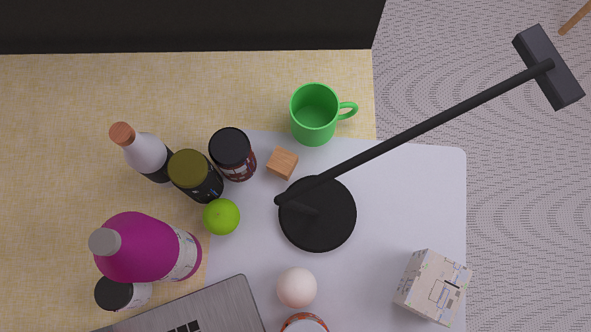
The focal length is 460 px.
range to the point at (65,173):
0.83 meters.
range to the mug at (316,113):
0.85 meters.
range to the bottle at (143,153):
0.66 meters.
range to the cube at (282,163):
0.79 meters.
range to the jar at (195,176):
0.68 meters.
